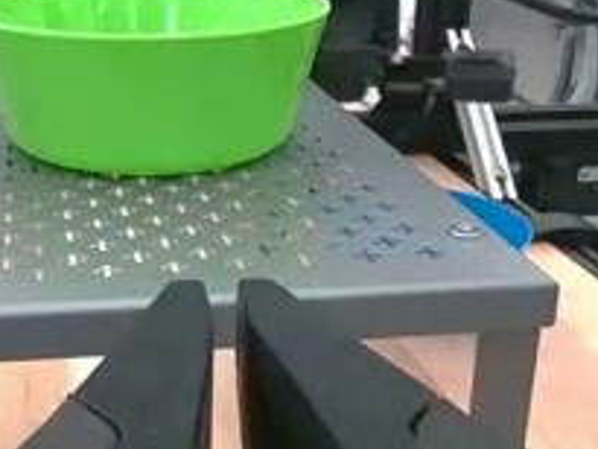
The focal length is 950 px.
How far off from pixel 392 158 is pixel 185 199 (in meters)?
0.08

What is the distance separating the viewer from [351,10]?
0.52 m

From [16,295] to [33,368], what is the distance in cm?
27.6

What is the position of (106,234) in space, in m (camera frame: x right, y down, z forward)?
(-0.050, 0.003, 0.241)

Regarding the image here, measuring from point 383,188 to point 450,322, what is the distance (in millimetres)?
66

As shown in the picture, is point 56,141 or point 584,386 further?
point 584,386

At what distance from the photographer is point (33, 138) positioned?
28.2 cm

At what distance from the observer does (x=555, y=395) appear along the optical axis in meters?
0.48

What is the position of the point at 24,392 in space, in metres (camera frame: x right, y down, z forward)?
(-0.133, 0.081, 0.447)

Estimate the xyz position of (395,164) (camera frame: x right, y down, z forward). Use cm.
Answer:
(2.9, -1.9, 30.5)

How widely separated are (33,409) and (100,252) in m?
0.23

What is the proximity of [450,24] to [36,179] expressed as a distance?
1.916ft

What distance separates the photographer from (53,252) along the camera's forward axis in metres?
0.23

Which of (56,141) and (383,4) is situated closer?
(56,141)

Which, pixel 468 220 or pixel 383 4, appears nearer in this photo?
pixel 468 220

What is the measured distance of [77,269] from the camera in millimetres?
220

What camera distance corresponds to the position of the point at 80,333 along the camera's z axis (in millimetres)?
203

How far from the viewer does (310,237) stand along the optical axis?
0.812ft

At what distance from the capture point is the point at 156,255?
231mm

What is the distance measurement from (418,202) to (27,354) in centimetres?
12.2

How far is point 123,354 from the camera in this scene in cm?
8.3
